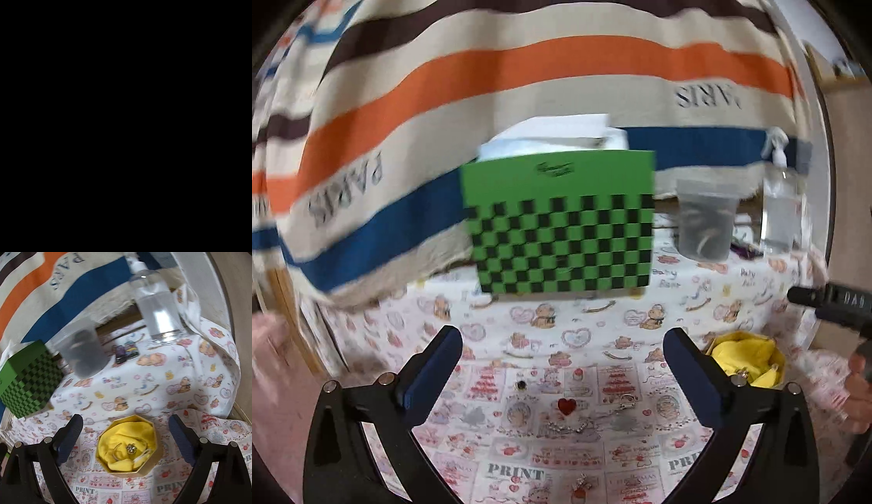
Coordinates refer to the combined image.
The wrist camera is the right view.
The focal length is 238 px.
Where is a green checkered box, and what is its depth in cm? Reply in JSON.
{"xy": [562, 229], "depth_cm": 21.3}
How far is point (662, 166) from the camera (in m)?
0.311
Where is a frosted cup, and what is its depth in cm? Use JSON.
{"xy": [705, 222], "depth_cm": 26.0}
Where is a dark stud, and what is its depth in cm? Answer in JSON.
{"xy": [519, 384], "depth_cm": 28.0}
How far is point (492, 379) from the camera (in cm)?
29.0
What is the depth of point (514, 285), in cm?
23.6
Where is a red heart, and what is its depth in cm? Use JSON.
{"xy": [566, 405], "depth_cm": 24.5}
